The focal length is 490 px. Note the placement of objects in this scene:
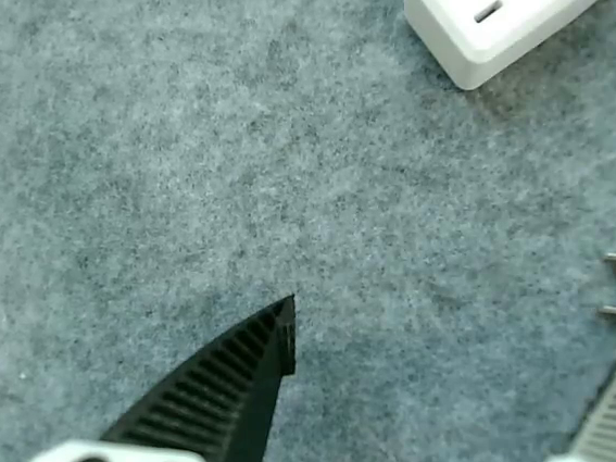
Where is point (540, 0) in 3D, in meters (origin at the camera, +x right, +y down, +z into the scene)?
(0.050, -0.050, 0.106)

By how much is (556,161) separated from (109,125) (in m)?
0.126

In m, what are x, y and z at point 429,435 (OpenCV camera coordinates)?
(0.031, 0.052, 0.124)

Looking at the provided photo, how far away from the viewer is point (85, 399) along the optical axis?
14.7 cm

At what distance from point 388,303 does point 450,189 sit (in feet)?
0.111

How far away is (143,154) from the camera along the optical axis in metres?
0.147

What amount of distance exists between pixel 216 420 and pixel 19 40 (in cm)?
14.4

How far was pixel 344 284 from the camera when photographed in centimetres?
13.2

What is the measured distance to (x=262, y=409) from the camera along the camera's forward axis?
9.8 centimetres

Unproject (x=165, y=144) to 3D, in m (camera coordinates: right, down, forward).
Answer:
(-0.042, -0.025, 0.145)

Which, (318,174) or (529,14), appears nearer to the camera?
(529,14)

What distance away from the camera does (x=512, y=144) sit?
12.4cm

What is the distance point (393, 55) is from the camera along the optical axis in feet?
0.433

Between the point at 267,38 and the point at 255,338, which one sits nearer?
the point at 255,338

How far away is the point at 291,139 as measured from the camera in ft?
0.450

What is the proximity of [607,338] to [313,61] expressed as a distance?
0.103 meters

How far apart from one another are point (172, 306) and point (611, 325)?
0.114 meters

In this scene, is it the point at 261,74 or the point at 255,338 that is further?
the point at 261,74

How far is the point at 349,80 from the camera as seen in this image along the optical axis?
0.134 meters

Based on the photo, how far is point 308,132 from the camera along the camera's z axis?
13.6 cm

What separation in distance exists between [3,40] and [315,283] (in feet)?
0.427
